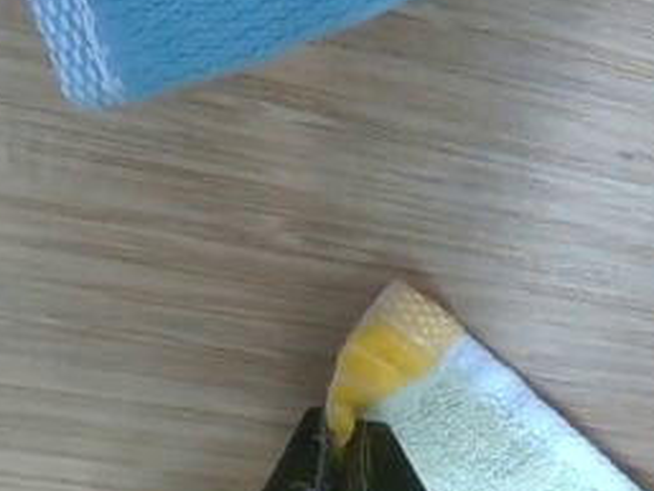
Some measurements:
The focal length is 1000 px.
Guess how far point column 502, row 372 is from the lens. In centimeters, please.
14.8cm

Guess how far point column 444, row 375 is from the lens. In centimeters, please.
14.6cm

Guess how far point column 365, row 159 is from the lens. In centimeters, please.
13.4cm

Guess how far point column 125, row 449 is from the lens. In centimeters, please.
15.2cm

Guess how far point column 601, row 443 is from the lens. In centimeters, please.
15.9cm

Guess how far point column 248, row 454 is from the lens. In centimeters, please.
15.4cm

